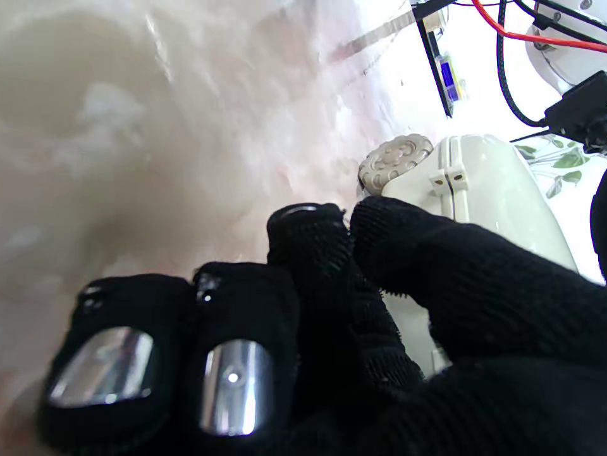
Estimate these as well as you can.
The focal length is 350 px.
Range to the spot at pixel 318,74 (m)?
0.263 m.

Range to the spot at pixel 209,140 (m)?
0.143 m.

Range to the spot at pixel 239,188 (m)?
0.153 m.

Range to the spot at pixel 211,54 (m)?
0.157 m.

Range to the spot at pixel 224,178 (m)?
0.146 m.

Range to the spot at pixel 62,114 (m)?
0.094 m.

